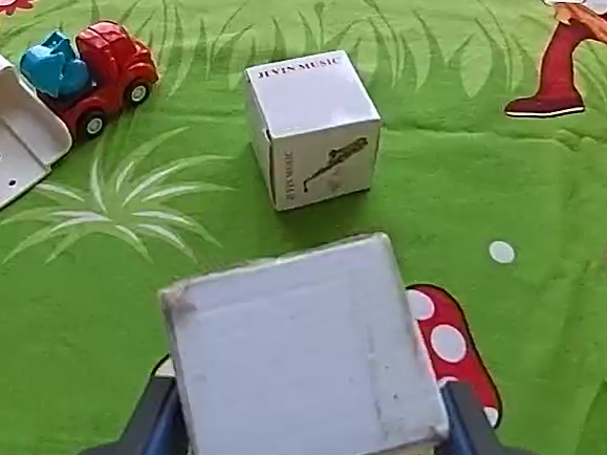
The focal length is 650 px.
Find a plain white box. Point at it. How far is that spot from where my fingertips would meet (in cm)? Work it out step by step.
Where the fingertips would meet: at (318, 401), depth ~ 12.9 cm
Plain white box: at (303, 362), depth ~ 11.1 cm
Forward = object depth - fingertip depth = 11.1 - 12.9 = -1.8 cm
Right of the fingertips ~ -0.3 cm
Down from the fingertips ~ -1.2 cm
Distance = sqrt(forward**2 + right**2 + down**2) = sqrt((-1.8)**2 + (-0.3)**2 + (-1.2)**2) = 2.2 cm
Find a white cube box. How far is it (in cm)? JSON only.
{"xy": [313, 131], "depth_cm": 22.1}
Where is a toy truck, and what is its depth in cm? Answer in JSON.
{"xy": [92, 74], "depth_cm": 26.9}
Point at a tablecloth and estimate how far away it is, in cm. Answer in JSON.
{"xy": [566, 254], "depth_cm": 23.8}
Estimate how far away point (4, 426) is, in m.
0.196
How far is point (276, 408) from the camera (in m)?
0.107
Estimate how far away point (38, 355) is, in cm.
21.3
